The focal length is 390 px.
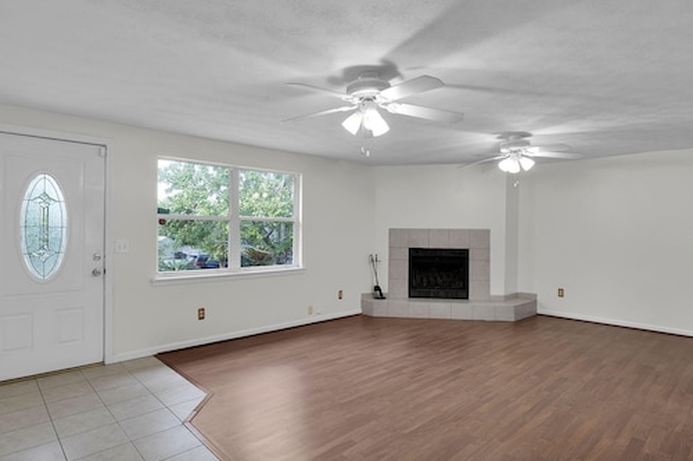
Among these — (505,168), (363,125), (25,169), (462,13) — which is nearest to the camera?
(462,13)

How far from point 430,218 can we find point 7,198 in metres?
4.96

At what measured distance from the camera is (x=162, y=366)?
360 centimetres

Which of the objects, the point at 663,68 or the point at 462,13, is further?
the point at 663,68

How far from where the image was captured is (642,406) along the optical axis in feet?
9.68

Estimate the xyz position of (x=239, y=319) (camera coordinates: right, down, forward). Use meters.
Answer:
(-1.26, 1.04, 4.57)

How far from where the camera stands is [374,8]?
1744 mm

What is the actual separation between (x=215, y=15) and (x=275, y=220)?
3330 millimetres

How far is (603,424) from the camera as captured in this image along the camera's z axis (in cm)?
267

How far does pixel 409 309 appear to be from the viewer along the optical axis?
5724mm

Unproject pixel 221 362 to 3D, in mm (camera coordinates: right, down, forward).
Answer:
(-1203, 1260, 3738)

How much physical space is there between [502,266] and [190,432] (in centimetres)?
478

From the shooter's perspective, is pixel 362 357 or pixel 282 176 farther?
pixel 282 176

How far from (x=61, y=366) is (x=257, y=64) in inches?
122

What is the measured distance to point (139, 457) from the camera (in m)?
2.19

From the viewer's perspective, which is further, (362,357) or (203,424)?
(362,357)

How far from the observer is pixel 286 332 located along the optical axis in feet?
15.9

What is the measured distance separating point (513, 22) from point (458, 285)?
4590 millimetres

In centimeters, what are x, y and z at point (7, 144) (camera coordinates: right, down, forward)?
(-275, -70, 312)

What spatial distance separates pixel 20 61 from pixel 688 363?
5950 millimetres

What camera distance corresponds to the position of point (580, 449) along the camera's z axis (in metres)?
2.36

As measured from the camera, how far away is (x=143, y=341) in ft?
12.6

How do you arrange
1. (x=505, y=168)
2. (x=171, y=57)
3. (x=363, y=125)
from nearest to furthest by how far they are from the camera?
(x=171, y=57) → (x=363, y=125) → (x=505, y=168)
